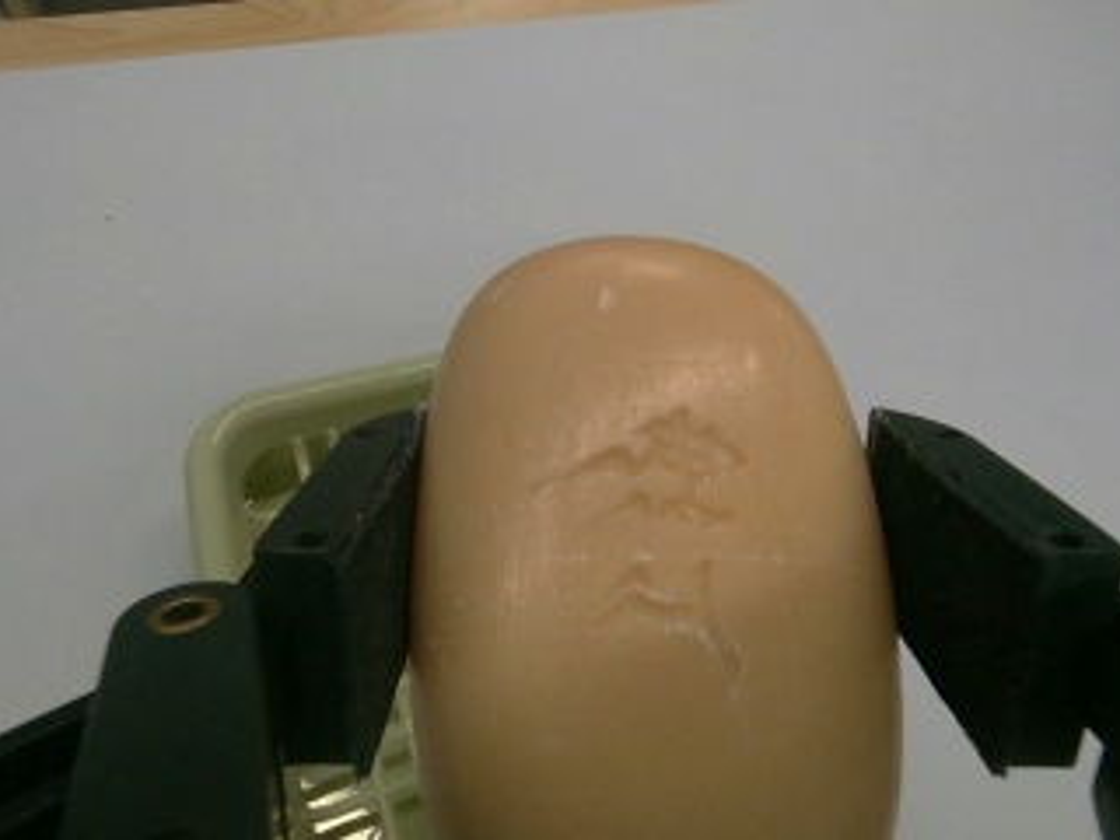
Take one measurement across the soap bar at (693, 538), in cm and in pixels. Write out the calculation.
Real span ≈ 5.2 cm
Endpoints: (418, 538), (880, 538)
Span in the image = 880 - 418 = 462 px
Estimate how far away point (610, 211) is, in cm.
28.5
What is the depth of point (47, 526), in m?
0.19
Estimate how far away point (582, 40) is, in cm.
34.6
